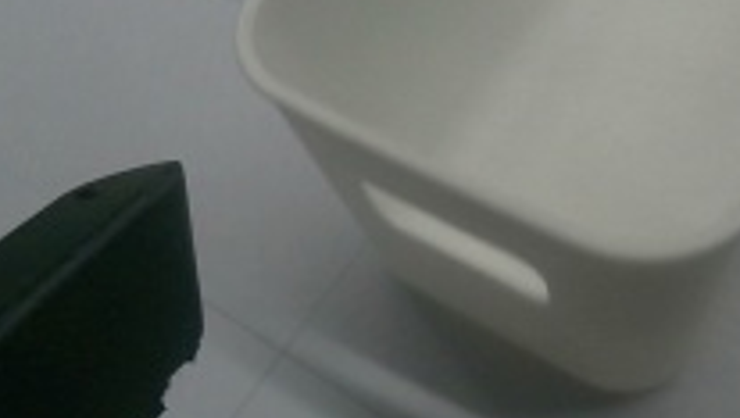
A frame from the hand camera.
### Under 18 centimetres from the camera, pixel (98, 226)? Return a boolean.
True

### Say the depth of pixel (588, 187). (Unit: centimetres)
Close to 21.9 centimetres.

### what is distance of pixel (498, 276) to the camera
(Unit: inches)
About 6.1 inches from the camera.

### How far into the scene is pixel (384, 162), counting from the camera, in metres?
It's 0.130 metres away.

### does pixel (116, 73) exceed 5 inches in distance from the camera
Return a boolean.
True

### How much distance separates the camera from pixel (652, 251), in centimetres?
It's 10.4 centimetres away.

